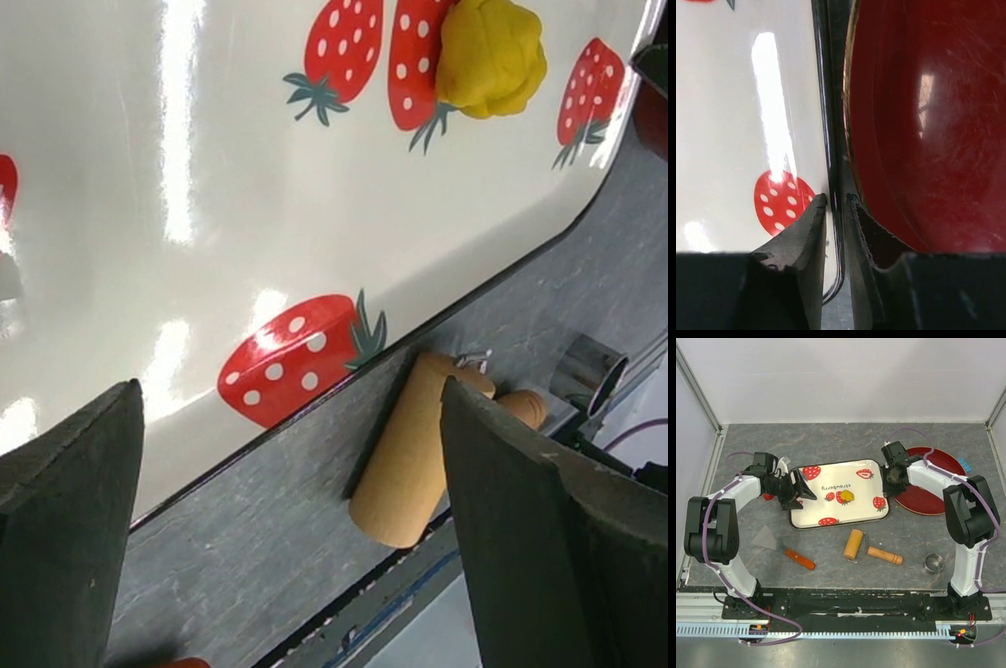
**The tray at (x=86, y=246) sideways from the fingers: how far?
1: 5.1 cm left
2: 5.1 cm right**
1

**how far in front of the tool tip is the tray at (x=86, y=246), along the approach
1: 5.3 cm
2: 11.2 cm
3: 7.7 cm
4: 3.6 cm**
4

